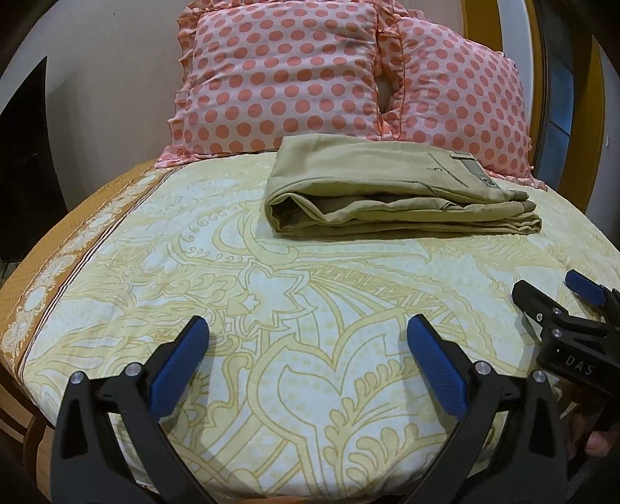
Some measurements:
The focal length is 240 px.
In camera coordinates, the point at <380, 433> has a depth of 2.8 inches.
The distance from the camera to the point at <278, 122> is 15.4 inches.
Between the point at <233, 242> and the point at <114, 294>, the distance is 4.2 inches.
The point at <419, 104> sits 15.5 inches from the camera.
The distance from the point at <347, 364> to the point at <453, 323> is 2.6 inches.
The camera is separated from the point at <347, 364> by 3.9 inches.
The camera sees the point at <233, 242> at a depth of 7.1 inches.
